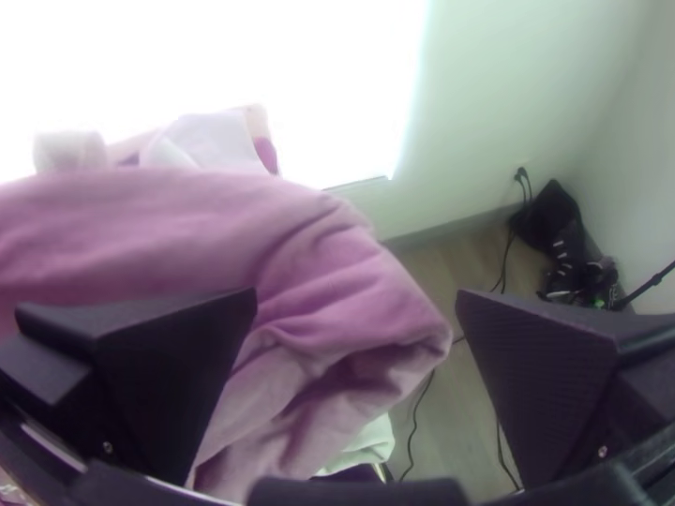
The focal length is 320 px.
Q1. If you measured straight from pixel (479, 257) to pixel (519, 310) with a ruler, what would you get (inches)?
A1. 55.0 inches

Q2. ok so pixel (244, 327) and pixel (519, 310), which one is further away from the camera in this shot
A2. pixel (244, 327)

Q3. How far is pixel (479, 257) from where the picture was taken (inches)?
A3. 52.7 inches

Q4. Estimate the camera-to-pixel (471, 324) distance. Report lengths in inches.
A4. 3.7 inches

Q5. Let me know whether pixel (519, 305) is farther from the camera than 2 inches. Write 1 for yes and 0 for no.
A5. 1

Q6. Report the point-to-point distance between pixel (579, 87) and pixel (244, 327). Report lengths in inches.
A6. 45.5 inches

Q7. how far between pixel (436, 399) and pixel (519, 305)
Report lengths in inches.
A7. 46.3 inches

